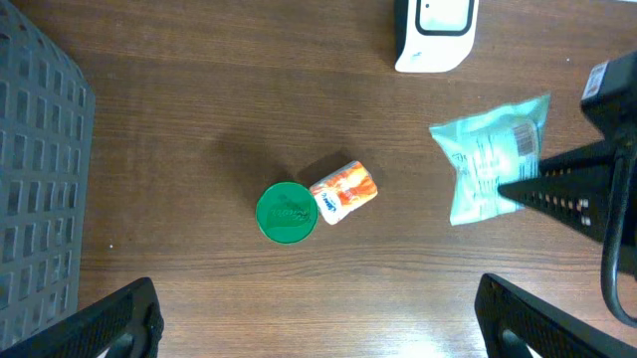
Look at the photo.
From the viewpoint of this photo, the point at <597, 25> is 503 millimeters away.
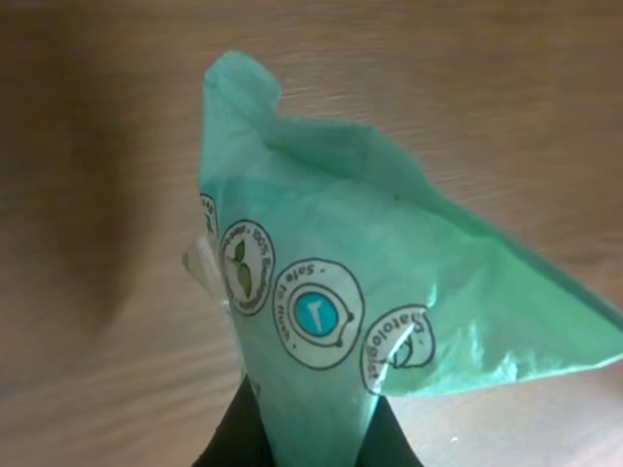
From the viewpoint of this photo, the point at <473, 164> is 202 millimeters away.
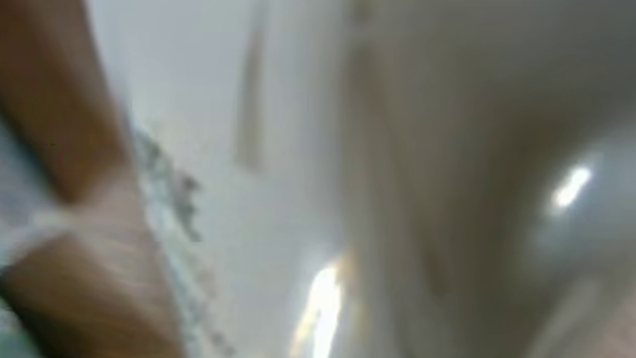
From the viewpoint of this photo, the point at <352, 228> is 119 millimeters away.
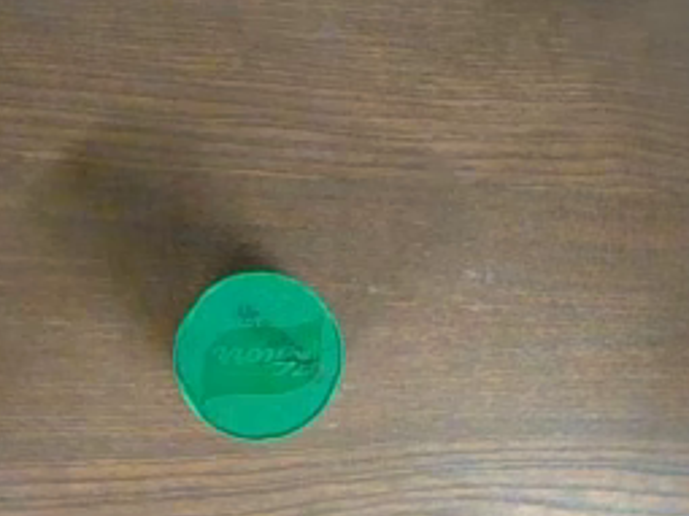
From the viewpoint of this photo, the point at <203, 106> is 424 millimeters away.
